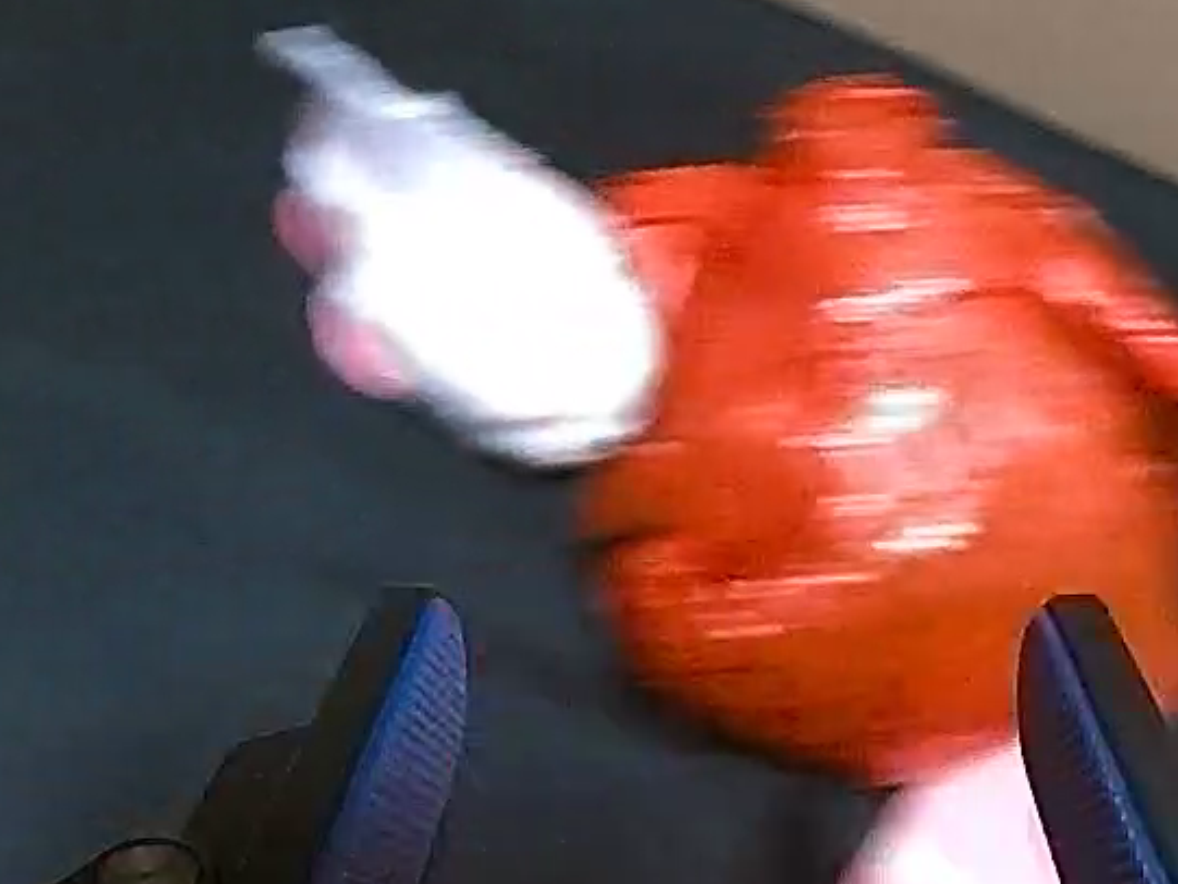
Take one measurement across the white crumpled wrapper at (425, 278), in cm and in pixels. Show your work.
Physical span ≈ 4.9 cm
Edges: (364, 392), (502, 138)
Span in the image = √((502 - 364)² + (392 - 138)²) = 289 px
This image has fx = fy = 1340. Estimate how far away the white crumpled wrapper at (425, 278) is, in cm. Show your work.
Distance = focal length × physical span / span in the image = 1340 × 4.9 / 289 = 22.7 cm
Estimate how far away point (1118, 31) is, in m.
0.325
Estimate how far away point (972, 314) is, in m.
0.179
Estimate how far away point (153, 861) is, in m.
0.074
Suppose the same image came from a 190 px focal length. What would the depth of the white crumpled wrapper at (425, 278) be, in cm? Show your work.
Distance = focal length × physical span / span in the image = 190 × 4.9 / 289 = 3.2 cm
